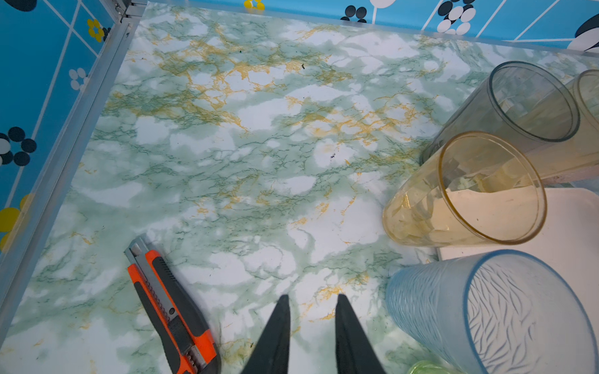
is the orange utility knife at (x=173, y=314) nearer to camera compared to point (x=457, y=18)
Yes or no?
Yes
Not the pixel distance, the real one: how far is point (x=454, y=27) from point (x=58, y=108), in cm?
About 70.1 centimeters
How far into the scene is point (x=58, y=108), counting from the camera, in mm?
About 348 millimeters
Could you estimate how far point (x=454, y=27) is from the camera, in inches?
About 16.8 inches
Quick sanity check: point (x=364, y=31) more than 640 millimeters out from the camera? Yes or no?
No
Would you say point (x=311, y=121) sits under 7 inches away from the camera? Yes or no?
No
